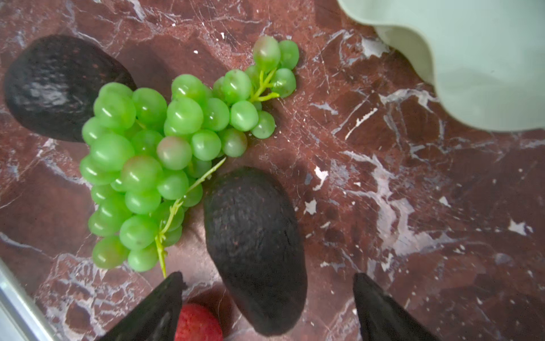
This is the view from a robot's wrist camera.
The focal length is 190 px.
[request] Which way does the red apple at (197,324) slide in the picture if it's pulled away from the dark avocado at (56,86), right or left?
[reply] right
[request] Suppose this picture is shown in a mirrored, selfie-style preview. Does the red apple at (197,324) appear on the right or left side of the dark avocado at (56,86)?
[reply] left
